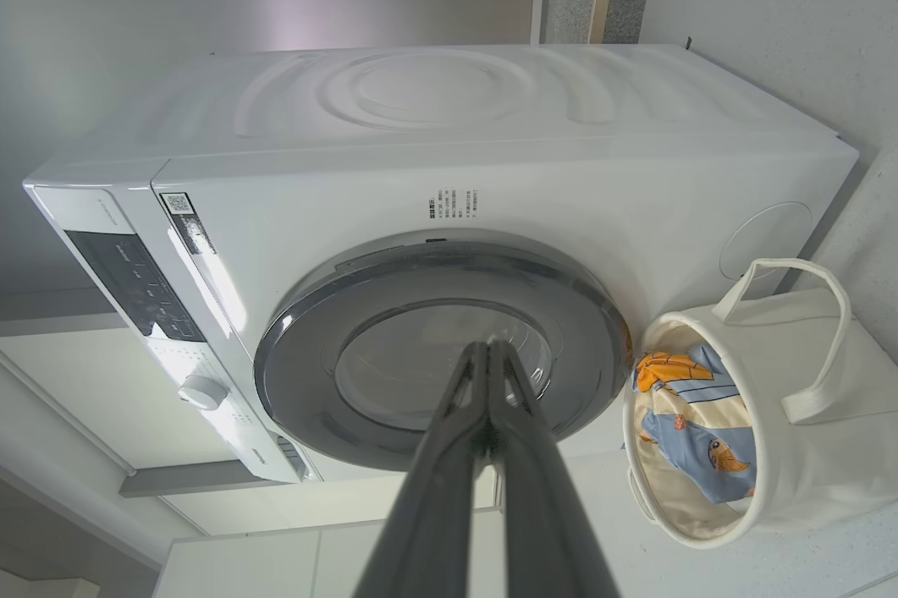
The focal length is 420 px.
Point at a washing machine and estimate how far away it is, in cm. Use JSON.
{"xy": [340, 211], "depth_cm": 40.0}
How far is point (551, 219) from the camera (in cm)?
43.5
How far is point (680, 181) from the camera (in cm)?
42.2
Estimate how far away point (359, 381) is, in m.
0.586
